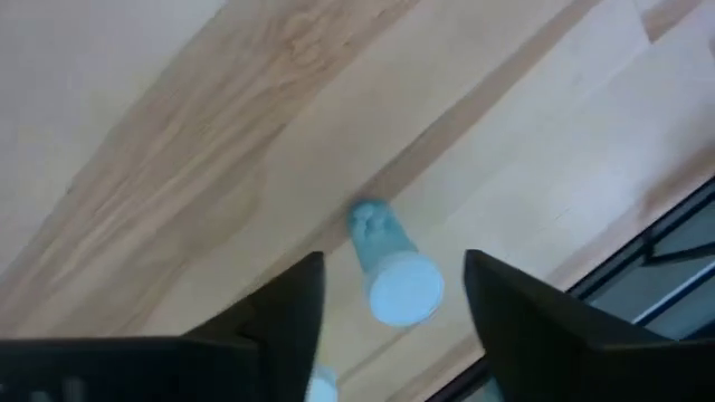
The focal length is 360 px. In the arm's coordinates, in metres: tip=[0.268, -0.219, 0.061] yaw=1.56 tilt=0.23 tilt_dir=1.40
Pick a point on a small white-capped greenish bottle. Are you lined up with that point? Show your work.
Small white-capped greenish bottle: at (385, 262)
Where the gripper would land: (348, 190)
Gap right in the image ≈ 0.000 m
Gap up in the image ≈ -0.005 m
Image right, in the arm's axes = (cos(yaw), sin(yaw)) = (cos(1.56), sin(1.56)) = (0.011, 1.000)
Image up, in the arm's axes = (-sin(yaw), cos(yaw)) = (-1.000, 0.011)
Move = gap right × image right + gap up × image up = 0.000 × (0.011, 1.000) + (-0.005) × (-1.000, 0.011) = (0.005, 0.000) m
Target = tip + move = (0.268, -0.219) + (0.005, 0.000) = (0.273, -0.219) m
Distance to move = √(0.005² + 0.000²) = 0.005 m
Lined up (within 0.02 m)? 0.005 < 0.02, so yes
